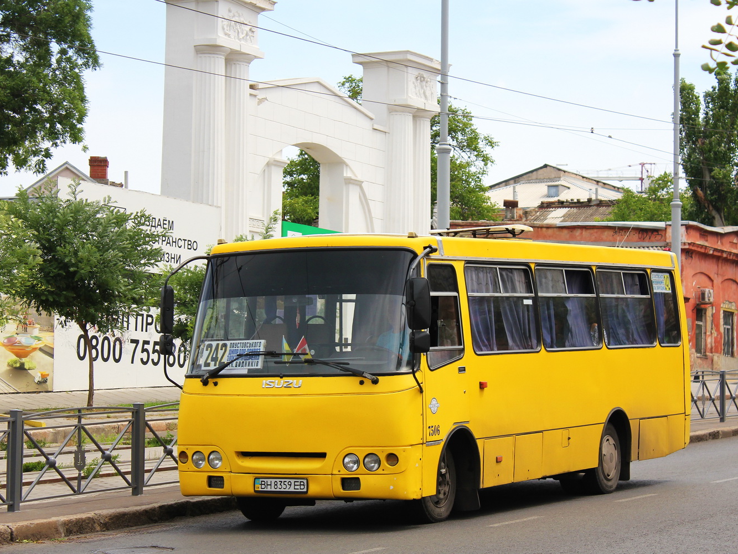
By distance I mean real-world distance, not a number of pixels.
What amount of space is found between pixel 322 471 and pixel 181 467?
1434 mm

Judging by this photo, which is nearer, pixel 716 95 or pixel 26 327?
pixel 26 327

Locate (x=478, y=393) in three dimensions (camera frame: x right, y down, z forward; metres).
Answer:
(1.05, 1.12, 10.42)

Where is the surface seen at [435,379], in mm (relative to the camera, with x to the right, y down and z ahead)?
(598, 924, 9751)

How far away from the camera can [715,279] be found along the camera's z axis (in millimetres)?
47477

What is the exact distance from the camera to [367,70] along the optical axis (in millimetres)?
34253

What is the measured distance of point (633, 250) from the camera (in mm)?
13633

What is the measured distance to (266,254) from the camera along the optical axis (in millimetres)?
10122

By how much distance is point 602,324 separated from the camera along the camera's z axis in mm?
12741

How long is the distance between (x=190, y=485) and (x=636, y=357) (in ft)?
20.0

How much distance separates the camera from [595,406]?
12.3m

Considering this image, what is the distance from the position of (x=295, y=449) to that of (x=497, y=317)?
274 cm

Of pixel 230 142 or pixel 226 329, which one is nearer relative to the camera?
pixel 226 329

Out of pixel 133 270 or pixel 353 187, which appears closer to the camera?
pixel 133 270

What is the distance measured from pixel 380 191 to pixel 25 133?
11.2 meters

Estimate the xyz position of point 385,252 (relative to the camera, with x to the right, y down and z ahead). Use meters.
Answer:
(0.15, -0.22, 9.81)

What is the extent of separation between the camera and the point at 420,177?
115ft

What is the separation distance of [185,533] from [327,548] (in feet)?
5.47

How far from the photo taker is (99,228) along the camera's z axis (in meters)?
20.9

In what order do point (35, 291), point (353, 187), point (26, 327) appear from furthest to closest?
point (353, 187) > point (26, 327) > point (35, 291)

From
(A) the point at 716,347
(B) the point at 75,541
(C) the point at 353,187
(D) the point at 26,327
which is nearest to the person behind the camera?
(B) the point at 75,541

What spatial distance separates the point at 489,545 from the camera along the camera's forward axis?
28.6ft

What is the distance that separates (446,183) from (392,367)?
1297 cm
